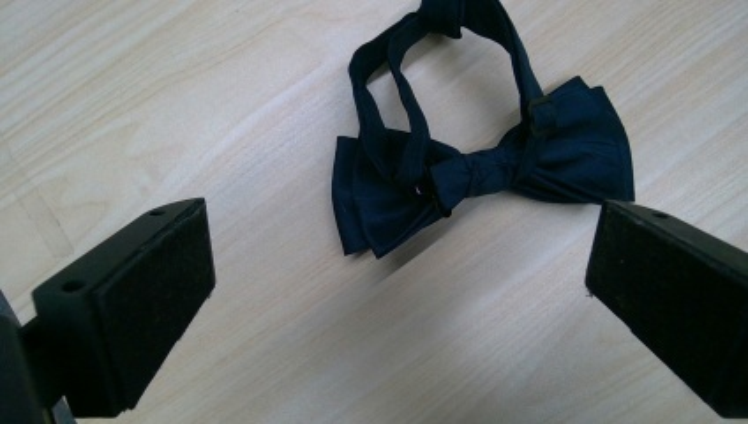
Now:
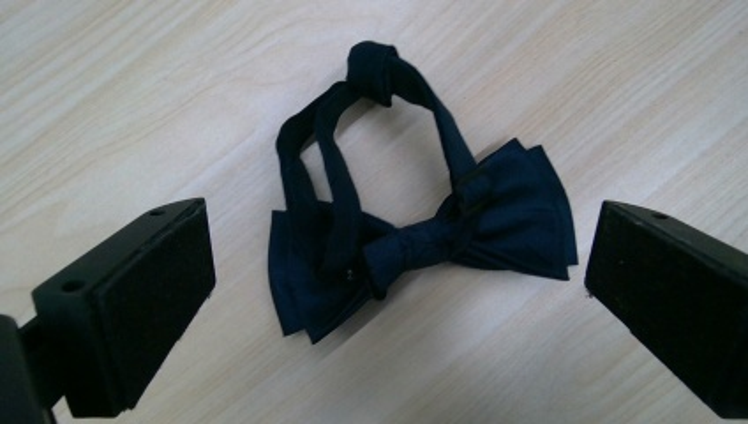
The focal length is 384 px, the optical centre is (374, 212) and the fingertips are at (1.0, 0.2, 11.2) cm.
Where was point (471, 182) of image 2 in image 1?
[541, 108]
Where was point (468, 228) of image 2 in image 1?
[532, 157]
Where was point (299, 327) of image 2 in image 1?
[362, 245]
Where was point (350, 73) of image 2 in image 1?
[423, 3]
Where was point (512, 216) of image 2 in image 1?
[574, 148]
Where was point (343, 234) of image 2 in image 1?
[413, 153]
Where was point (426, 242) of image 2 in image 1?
[491, 166]
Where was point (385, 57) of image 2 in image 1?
out of view
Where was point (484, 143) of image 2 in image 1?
[546, 83]
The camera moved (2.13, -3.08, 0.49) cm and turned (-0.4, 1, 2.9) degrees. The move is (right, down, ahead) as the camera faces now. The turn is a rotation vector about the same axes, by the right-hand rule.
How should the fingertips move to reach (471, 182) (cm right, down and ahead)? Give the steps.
Match in image 1: (541, 108)
Lens distortion: small
With the camera's turn undone = (541, 108) rotated by (0.4, -1, -2.9) degrees = (528, 98)
Shift in y = 98 - 182 = -84 px
Pixels from centre = 98 - 212 = -114 px
Depth = (focal length · move down - pixels from centre · move ahead) / shift = (384 · (-3.08) - (-114) · 0.49) / (-84) = (-1182.72 - (-55.86)) / (-84) = -1126.86 / (-84) = 13.4 cm
Right of the camera = (x - centre x) · depth / focal length = (471 - 374) · 13.4 / 384 = 3.4 cm
Down from the camera = (y - centre y) · depth / focal length = (182 - 212) · 13.4 / 384 = -1.0 cm
From the fingertips = (right, down, depth) - fingertips = (3.4, -1.0, 13.4) - (1.0, 0.2, 11.2) = (2.4, -1.2, 2.2) cm
Between the fingers? no
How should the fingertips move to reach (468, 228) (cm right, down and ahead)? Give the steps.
Match in image 1: (532, 157)
Lens distortion: small
With the camera's turn undone = (532, 157) rotated by (0.4, -1, -2.9) degrees = (521, 147)
Shift in y = 147 - 228 = -81 px
Pixels from centre = 147 - 212 = -65 px
Depth = (focal length · move down - pixels from centre · move ahead) / shift = (384 · (-3.08) - (-65) · 0.49) / (-81) = (-1182.72 - (-31.85)) / (-81) = -1150.87 / (-81) = 14.2 cm
Right of the camera = (x - centre x) · depth / focal length = (468 - 374) · 14.2 / 384 = 3.5 cm
Down from the camera = (y - centre y) · depth / focal length = (228 - 212) · 14.2 / 384 = 0.6 cm
From the fingertips = (right, down, depth) - fingertips = (3.5, 0.6, 14.2) - (1.0, 0.2, 11.2) = (2.5, 0.4, 3.0) cm
Between the fingers? no
